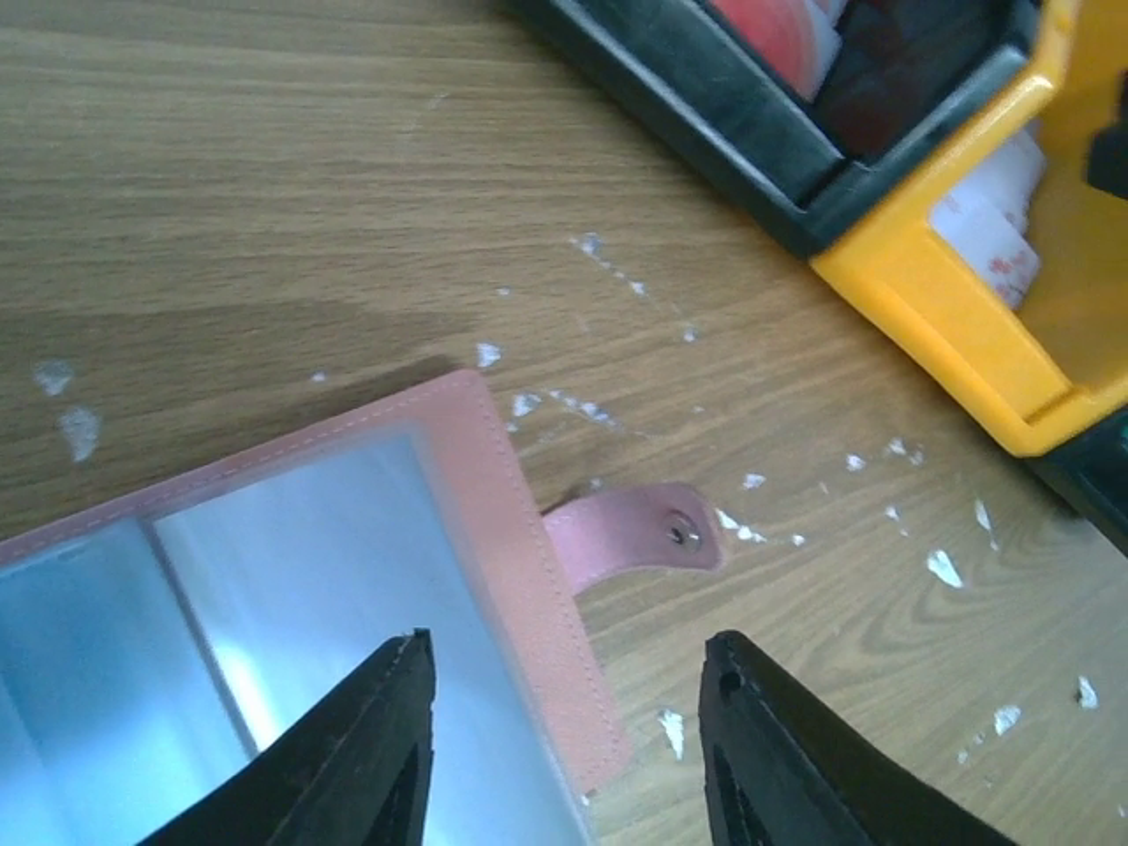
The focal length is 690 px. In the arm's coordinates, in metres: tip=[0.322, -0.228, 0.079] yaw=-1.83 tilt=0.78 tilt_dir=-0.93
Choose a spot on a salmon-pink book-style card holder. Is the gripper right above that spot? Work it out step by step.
Salmon-pink book-style card holder: pixel (178, 617)
Where the gripper would land: (408, 623)
Gap right in the image ~ -0.045 m
Gap up in the image ~ 0.005 m
Image right, in the arm's axes = (cos(yaw), sin(yaw)) = (cos(-1.83), sin(-1.83)) = (-0.256, -0.967)
Image up, in the arm's axes = (-sin(yaw), cos(yaw)) = (0.967, -0.256)
Move = gap right * image right + gap up * image up = -0.045 * (-0.256, -0.967) + 0.005 * (0.967, -0.256) = (0.016, 0.042) m
New position = tip + move = (0.322, -0.228) + (0.016, 0.042) = (0.338, -0.186) m
Length of the move = sqrt(0.016**2 + 0.042**2) = 0.045 m
Lined up (within 0.02 m)? 0.045 >= 0.02, so no
